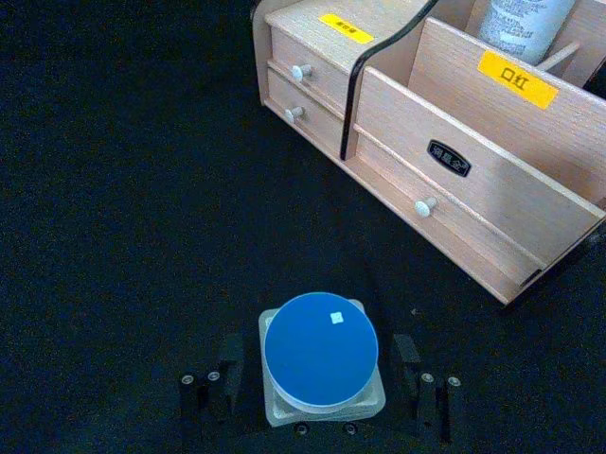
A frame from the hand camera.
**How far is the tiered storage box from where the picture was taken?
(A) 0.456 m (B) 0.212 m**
(B) 0.212 m

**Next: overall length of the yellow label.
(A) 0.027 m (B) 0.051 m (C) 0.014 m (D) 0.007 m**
(B) 0.051 m

